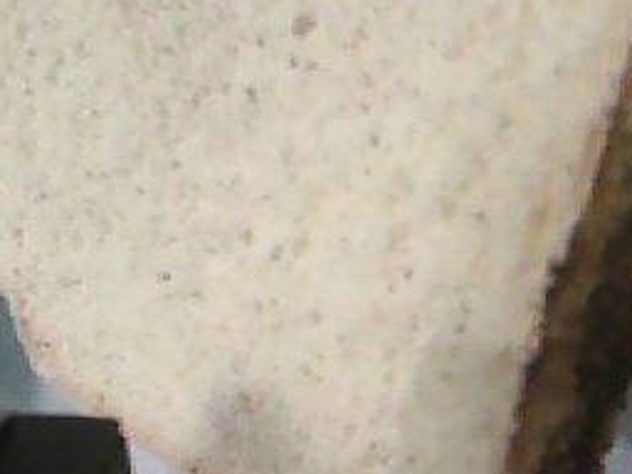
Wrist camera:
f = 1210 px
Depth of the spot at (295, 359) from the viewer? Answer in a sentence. It's roughly 0.143 m from the lens.
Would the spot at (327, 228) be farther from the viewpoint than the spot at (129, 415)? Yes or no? No
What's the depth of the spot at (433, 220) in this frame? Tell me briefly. 0.128 m, roughly.
